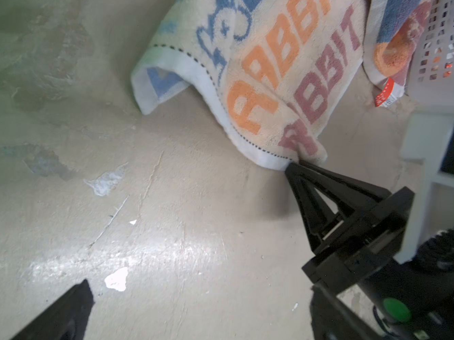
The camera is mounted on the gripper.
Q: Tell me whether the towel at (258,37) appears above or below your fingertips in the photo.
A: above
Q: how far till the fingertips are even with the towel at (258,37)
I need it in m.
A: 0.168
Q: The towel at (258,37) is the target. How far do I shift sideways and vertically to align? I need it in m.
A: right 0.055 and up 0.095
